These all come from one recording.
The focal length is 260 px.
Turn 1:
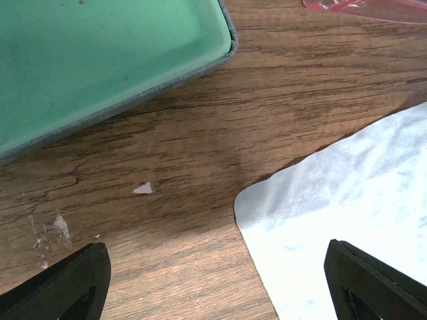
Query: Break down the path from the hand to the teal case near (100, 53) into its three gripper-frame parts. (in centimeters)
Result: left: 4.6cm, then up: 6.7cm, then forward: 3.9cm
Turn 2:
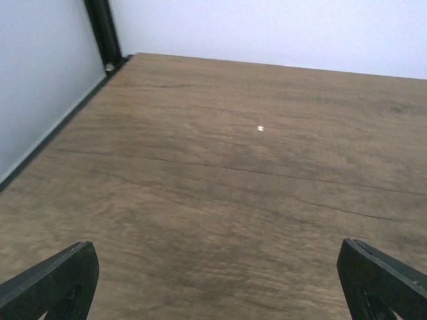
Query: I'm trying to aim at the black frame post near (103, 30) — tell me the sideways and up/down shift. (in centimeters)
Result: left: 17.8cm, then up: 8.9cm
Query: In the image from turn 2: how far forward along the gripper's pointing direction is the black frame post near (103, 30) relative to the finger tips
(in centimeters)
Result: roughly 38.6cm
